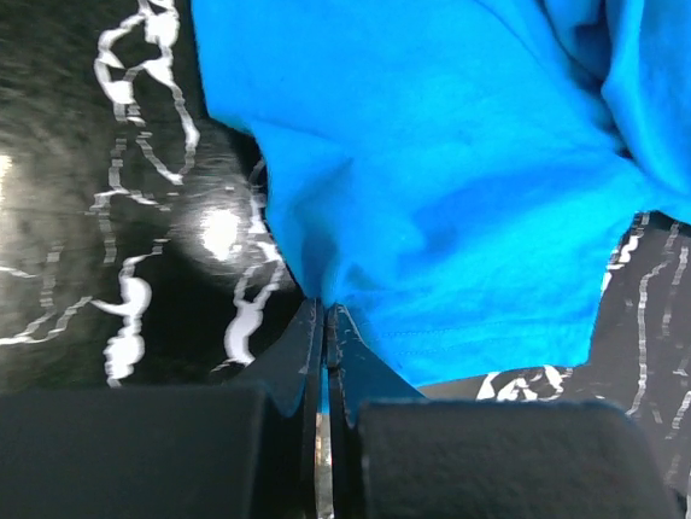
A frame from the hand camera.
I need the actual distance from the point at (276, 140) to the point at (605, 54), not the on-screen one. 14.0 centimeters
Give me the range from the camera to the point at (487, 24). 16.8 centimeters
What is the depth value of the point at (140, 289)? 12.9 centimeters
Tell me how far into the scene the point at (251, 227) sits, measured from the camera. 14.1 centimeters
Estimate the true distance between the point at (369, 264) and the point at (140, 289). 7.0 centimeters
